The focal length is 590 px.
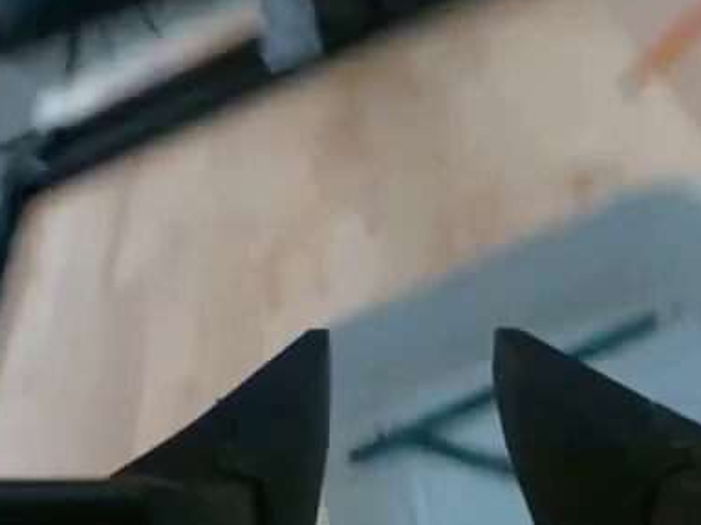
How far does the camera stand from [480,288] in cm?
25.9

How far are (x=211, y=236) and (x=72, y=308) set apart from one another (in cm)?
12.0

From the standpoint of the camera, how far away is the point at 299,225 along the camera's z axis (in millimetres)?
385

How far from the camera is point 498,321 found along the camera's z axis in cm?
28.3

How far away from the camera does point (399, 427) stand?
28.9 cm

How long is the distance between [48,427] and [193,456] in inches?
14.93

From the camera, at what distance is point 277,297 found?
363 mm

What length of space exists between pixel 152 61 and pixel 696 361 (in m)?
0.485

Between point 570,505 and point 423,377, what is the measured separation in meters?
0.219

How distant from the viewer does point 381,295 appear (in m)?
0.333

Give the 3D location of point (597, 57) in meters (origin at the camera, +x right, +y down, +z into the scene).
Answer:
(0.151, -0.125, 0.354)

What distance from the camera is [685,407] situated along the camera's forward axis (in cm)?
24.4

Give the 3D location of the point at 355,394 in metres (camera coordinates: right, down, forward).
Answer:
(0.003, 0.066, 0.298)

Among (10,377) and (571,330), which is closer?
(571,330)

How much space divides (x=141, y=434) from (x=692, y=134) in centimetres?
35.0

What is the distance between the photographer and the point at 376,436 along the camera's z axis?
0.957ft

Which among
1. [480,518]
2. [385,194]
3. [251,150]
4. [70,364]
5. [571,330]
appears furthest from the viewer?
[251,150]

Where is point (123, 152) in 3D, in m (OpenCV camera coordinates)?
(-0.194, -0.094, 0.508)

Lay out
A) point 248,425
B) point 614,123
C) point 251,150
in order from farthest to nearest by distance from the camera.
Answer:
point 251,150, point 614,123, point 248,425

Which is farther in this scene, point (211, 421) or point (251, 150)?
point (251, 150)

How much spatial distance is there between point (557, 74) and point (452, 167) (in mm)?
88

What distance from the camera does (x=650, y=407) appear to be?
0.073m

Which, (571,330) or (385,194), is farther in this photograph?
(385,194)
